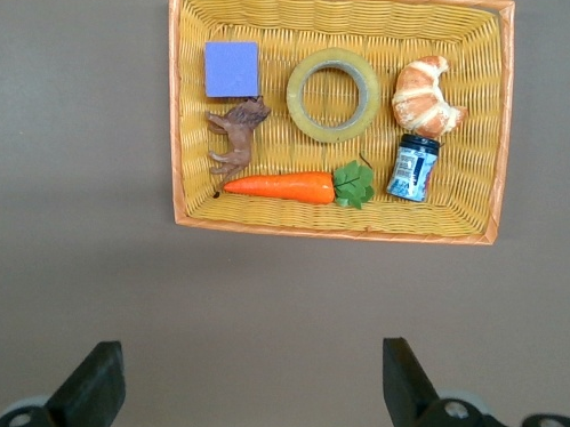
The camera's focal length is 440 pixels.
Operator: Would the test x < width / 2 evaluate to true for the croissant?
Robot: no
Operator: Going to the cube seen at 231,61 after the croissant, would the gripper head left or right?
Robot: left
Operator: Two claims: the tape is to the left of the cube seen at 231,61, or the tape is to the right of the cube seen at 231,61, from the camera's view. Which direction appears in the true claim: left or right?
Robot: right
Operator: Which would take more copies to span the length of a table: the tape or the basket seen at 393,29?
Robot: the tape
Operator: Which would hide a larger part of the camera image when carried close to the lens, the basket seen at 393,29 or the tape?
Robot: the basket
